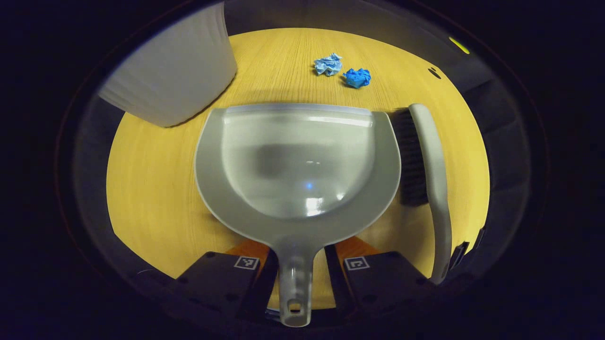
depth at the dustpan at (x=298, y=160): 14.6 centimetres
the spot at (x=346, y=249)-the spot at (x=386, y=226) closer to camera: the spot at (x=346, y=249)
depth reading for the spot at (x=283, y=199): 14.0 centimetres
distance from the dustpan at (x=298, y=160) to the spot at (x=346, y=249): 9.9 centimetres
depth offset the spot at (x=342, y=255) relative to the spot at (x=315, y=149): -6.6 centimetres
